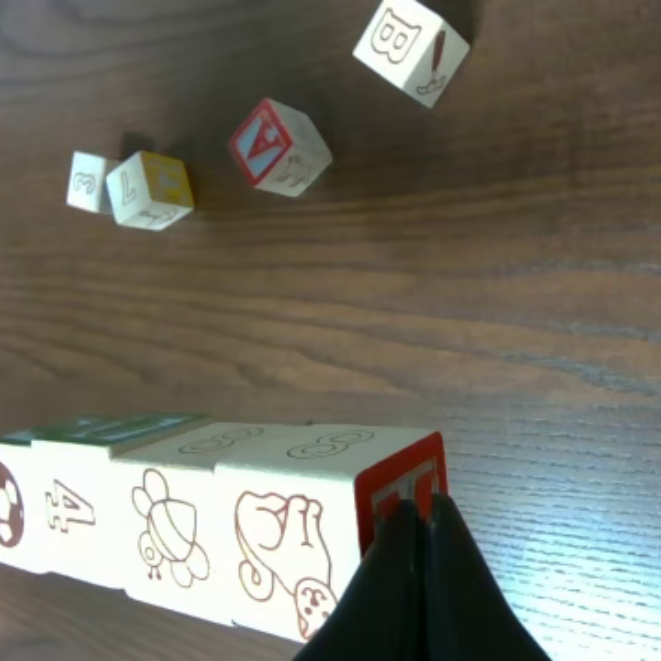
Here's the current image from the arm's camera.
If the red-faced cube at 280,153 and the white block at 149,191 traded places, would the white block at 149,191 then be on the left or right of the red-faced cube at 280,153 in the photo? right
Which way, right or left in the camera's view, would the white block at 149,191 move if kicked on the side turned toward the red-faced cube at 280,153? left
